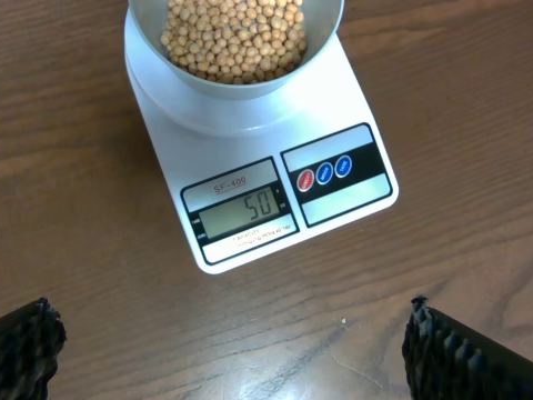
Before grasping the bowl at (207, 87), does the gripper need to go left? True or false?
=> True.
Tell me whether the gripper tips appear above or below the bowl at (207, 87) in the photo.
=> Below.
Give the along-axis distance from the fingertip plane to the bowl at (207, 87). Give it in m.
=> Roughly 0.13 meters.
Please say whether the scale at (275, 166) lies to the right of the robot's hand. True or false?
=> True.
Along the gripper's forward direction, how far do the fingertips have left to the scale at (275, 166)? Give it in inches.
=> Roughly 7 inches.
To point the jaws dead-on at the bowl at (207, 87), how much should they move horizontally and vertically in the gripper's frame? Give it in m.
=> Left: 0.02 meters, then up: 0.04 meters.
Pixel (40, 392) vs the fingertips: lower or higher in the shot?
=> Lower.
